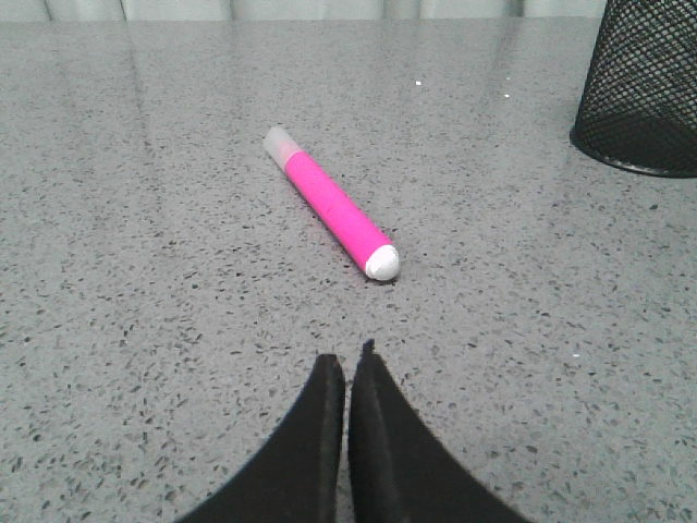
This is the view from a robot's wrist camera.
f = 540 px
The distance from the camera to the point at [229, 204] exceeds that to the point at [357, 470] by 0.164 m.
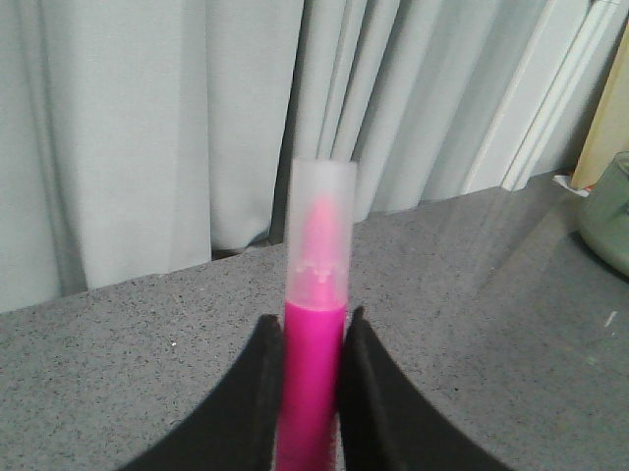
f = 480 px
The distance from the camera to the point at [239, 170] exceeds that to the point at [129, 454] by 0.172 m.
